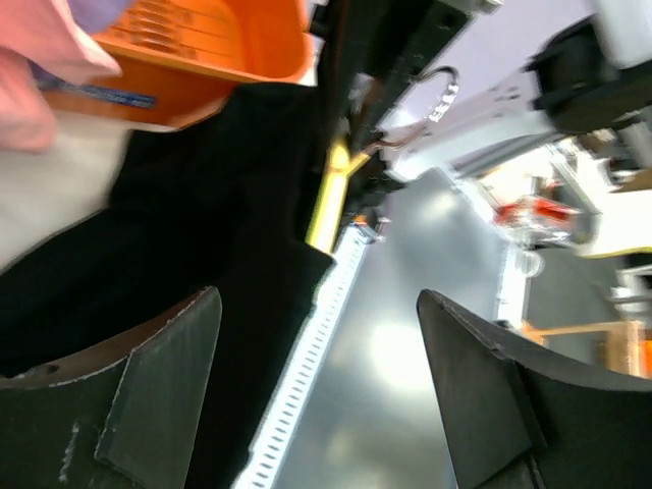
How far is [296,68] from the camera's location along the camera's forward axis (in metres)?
0.478

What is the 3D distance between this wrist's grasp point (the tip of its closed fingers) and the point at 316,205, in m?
0.082

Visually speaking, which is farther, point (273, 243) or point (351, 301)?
point (351, 301)

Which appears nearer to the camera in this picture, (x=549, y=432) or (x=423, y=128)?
(x=549, y=432)

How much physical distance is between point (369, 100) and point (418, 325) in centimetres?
54.3

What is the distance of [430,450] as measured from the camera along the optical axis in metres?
0.647

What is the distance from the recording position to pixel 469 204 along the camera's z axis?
2.996 feet

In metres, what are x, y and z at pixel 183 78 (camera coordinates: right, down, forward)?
(-0.146, -0.172, 0.400)

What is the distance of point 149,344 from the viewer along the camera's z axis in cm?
9.0

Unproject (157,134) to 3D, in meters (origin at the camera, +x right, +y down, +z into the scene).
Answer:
(-0.215, -0.143, 0.498)

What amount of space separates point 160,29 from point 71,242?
0.336 m

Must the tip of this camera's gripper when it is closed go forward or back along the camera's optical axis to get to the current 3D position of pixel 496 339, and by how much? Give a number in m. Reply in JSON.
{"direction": "back", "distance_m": 0.054}

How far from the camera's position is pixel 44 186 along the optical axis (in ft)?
1.396

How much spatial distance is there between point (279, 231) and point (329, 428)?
416 millimetres

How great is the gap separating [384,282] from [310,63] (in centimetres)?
37.2

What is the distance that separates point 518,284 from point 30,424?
1.022m

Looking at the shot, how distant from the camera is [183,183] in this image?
40.8 centimetres

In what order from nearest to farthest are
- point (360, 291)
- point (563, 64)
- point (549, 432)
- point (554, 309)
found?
point (549, 432)
point (563, 64)
point (360, 291)
point (554, 309)

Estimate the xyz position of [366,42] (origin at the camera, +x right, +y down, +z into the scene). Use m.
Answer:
(0.020, -0.108, 0.207)

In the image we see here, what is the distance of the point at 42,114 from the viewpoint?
0.757 feet

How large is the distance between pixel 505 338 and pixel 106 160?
0.501 m

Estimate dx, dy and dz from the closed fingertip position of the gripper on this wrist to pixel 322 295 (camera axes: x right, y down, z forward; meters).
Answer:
(-0.006, 0.053, 0.453)

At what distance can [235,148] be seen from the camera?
0.395 metres

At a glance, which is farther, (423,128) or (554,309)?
(554,309)

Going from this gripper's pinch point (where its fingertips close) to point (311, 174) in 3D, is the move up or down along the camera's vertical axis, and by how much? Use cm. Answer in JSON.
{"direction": "up", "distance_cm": 6.8}

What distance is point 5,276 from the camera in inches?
13.48

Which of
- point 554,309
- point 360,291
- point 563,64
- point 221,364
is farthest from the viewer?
point 554,309
